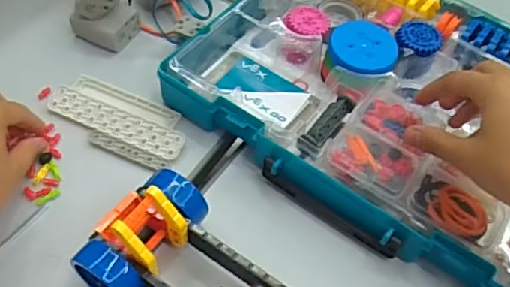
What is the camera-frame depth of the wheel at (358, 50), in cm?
47.7
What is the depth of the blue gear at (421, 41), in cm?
49.0
